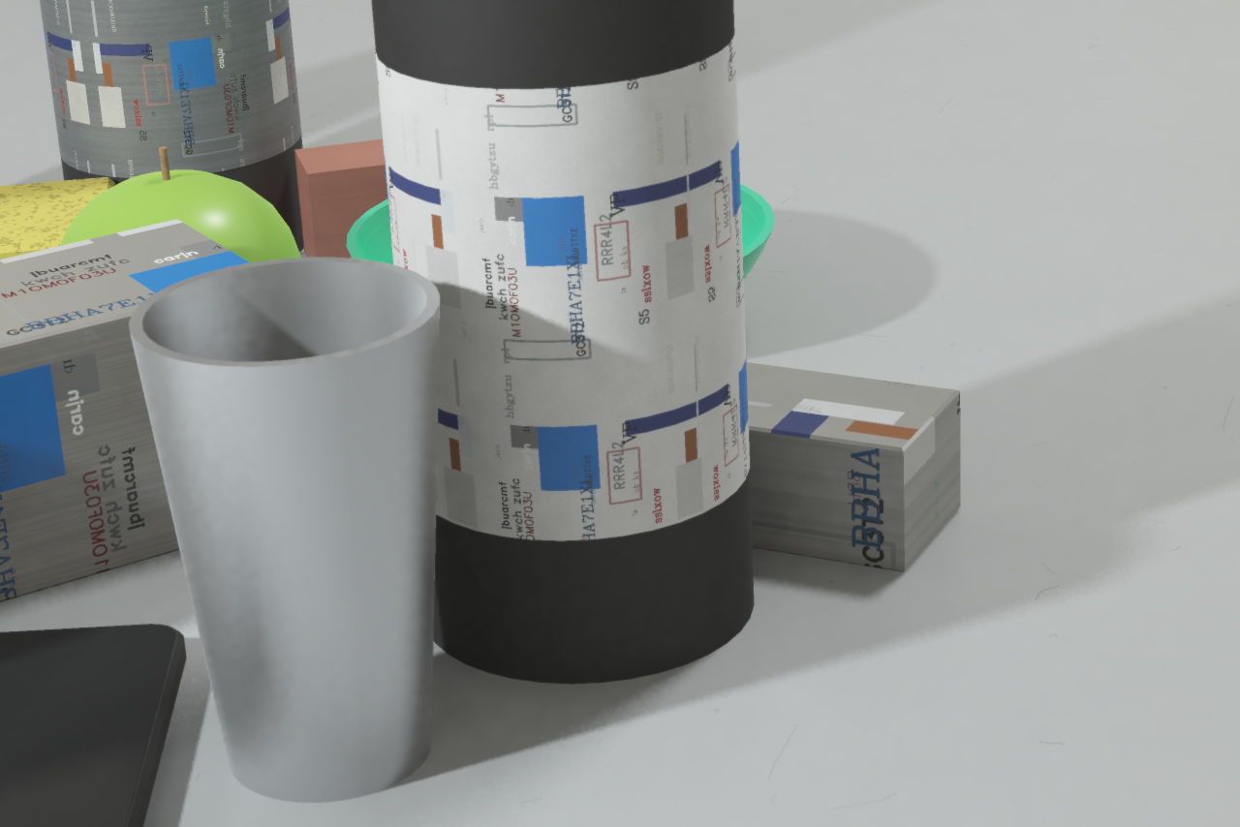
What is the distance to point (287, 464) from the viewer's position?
1.978ft

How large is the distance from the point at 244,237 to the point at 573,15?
0.24 metres

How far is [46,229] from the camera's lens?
0.92 m

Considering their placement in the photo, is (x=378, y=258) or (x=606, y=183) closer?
(x=606, y=183)

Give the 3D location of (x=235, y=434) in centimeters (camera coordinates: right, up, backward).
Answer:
(-8.4, -0.5, -60.1)

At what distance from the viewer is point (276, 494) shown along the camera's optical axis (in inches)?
23.87

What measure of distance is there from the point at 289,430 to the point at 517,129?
9.3cm

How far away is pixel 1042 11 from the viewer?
1.28 meters

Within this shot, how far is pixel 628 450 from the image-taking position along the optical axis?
0.67 m

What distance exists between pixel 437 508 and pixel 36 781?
4.76 inches

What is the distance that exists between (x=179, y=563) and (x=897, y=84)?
507 millimetres

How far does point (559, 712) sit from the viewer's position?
68.0cm

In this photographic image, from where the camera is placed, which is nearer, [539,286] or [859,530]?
[539,286]

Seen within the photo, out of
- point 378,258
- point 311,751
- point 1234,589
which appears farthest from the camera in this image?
point 378,258

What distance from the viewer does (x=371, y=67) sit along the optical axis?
1.24 meters

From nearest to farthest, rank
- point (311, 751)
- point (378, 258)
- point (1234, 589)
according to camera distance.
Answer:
point (311, 751) < point (1234, 589) < point (378, 258)

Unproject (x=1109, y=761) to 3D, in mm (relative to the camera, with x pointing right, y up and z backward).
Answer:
(115, -82, -645)

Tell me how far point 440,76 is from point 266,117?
1.154 feet

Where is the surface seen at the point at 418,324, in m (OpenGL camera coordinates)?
(-0.045, 0.020, -0.610)

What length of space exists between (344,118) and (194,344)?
53.5 cm

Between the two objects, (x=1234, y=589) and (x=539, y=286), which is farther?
(x=1234, y=589)

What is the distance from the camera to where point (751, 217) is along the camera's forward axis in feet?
3.02

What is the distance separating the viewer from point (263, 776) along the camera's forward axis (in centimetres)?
64.6
